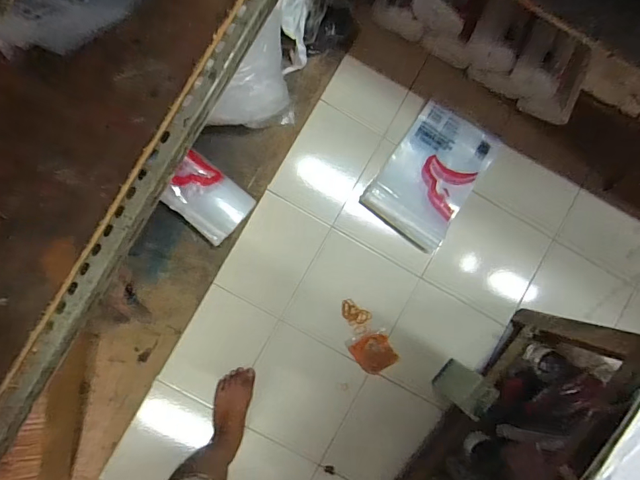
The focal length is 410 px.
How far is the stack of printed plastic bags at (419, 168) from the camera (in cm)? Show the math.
Edges: (469, 122), (393, 229)
Physical size: about 38.4 cm
Size in the image = sqrt((469 - 393)^2 + (229 - 122)^2) = 131 px
Depth = focal length * physical size / size in the image = 410 * 38.4 / 131 = 120.2 cm
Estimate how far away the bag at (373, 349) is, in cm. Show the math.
Edges: (360, 333), (381, 371)
Physical size: about 12.4 cm
Size in the image = sqrt((381 - 360)^2 + (371 - 333)^2) = 43 px
Depth = focal length * physical size / size in the image = 410 * 12.4 / 43 = 118.2 cm
